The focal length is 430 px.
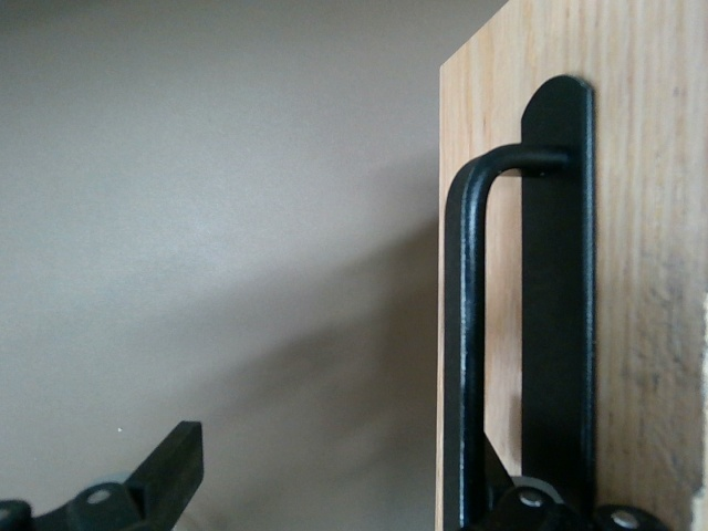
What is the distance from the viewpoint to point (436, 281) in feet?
1.261

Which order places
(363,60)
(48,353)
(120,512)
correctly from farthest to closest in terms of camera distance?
(363,60) > (48,353) > (120,512)

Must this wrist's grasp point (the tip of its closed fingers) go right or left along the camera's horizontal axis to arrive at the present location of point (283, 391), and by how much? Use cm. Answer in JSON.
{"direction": "left", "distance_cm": 4.9}

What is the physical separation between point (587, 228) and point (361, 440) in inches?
12.09

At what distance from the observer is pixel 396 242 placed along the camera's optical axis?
0.375 meters

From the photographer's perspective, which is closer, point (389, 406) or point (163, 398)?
point (163, 398)

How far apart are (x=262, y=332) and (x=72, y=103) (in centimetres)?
22.1

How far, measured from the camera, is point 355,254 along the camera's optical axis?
0.366 m

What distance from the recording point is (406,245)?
1.237 ft

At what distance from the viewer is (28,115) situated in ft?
1.006

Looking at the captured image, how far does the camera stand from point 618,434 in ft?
0.349

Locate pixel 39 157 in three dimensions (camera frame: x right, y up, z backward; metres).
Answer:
(-0.231, 0.083, -0.309)

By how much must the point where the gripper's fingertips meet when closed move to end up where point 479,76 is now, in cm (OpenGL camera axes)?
(5.9, 12.7, -0.1)

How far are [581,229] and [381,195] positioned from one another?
264 millimetres

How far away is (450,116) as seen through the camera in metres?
0.187

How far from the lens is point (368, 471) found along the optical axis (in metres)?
0.372

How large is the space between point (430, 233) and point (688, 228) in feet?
0.957

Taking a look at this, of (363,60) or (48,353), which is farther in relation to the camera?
(363,60)

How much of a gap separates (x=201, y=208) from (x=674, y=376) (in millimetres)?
317

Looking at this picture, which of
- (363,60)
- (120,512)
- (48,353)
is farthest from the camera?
(363,60)

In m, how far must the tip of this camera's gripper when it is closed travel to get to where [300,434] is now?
0.215

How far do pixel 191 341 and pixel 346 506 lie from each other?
193 mm

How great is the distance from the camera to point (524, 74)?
14.0cm

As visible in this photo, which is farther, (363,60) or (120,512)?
(363,60)

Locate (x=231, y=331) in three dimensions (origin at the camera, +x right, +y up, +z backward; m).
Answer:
(-0.101, -0.048, -0.344)

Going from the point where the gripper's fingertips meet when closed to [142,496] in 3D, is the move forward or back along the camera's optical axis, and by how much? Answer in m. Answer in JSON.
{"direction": "back", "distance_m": 0.054}

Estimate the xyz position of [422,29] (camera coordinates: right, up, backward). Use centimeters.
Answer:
(5.7, 21.1, -37.2)
